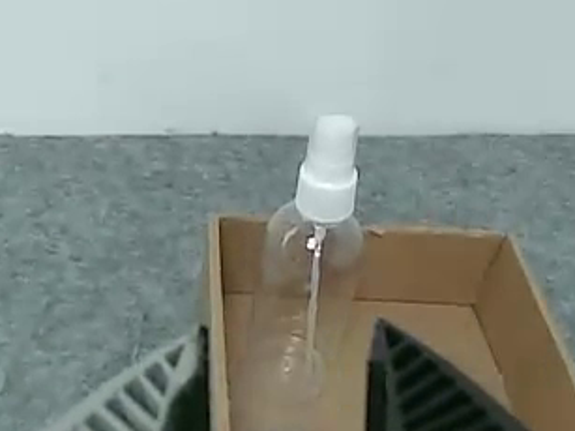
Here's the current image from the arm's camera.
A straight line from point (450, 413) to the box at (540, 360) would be 13.8 inches long.
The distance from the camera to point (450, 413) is 4.2 inches.
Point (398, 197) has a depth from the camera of 22.9 inches.
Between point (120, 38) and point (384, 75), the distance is 7.7 inches.
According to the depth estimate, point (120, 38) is 22.9 inches from the camera.
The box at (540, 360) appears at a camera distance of 17.1 inches.
